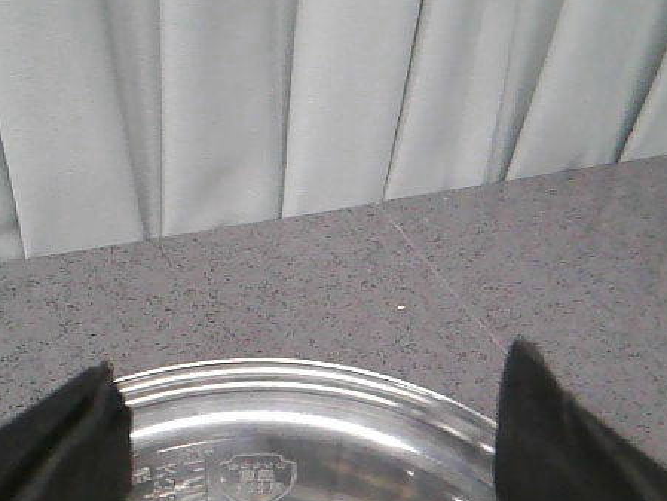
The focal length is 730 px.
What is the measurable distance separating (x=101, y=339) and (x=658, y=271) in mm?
417

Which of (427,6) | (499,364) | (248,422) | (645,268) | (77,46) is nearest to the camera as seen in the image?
(248,422)

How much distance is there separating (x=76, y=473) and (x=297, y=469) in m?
0.167

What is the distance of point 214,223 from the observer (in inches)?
21.85

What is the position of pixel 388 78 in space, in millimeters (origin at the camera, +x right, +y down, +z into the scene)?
(41, -127, 541)

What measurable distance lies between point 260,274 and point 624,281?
276mm

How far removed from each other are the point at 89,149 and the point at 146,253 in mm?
87

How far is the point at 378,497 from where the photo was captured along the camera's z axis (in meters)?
0.244

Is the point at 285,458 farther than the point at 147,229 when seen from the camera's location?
No

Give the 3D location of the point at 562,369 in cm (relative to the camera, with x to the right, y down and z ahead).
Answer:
(14.7, 7.6, 46.9)

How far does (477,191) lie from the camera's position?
64.5 cm

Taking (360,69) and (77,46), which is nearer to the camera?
(77,46)

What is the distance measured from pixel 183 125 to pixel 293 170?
0.328ft

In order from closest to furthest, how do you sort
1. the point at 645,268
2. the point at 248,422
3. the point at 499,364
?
the point at 248,422
the point at 499,364
the point at 645,268

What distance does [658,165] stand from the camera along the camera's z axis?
723mm

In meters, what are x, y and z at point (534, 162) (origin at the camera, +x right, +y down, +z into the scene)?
(0.184, -0.080, 0.671)

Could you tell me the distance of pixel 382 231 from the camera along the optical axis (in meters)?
0.577

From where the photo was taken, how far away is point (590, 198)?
2.153 feet

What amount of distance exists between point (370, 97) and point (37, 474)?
0.486m

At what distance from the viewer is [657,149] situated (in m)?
0.736

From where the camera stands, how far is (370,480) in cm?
24.2

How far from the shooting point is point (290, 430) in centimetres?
24.3

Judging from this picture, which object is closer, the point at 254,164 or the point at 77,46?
the point at 77,46
